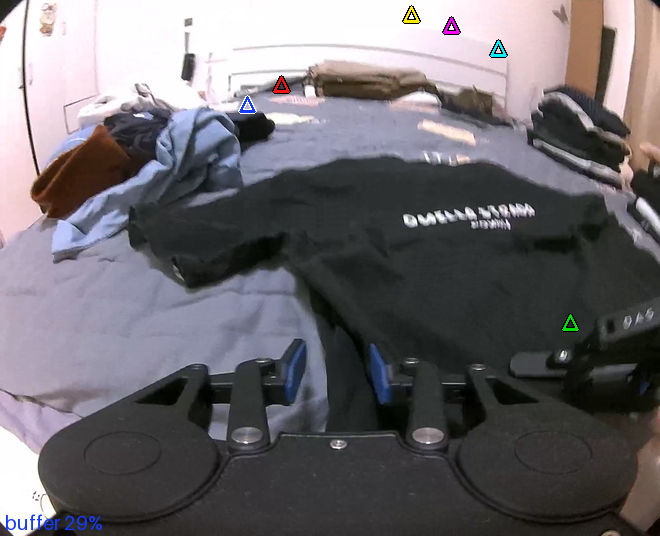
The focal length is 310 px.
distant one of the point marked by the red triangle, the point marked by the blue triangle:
the point marked by the red triangle
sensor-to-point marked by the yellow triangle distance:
1.34 m
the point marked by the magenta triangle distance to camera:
1.37 m
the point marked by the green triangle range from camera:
0.21 m
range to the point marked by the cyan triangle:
1.42 m
